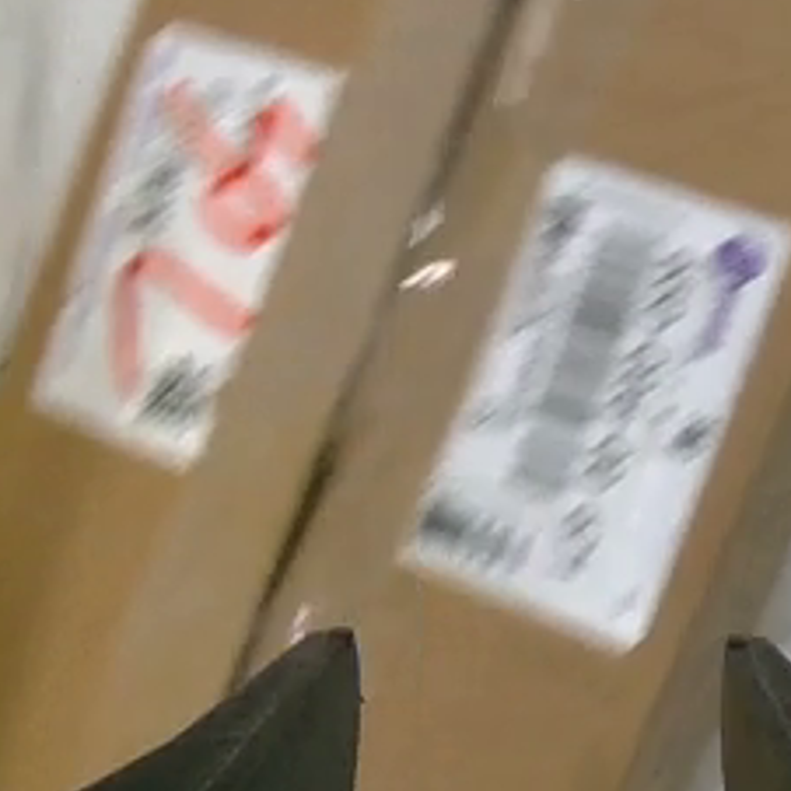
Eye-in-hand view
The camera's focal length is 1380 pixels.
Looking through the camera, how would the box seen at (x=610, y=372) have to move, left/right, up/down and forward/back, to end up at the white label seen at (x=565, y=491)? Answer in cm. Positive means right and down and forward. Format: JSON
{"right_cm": -0.8, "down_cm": 2.0, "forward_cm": 0.2}
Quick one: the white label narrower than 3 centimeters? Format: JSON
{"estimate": false}
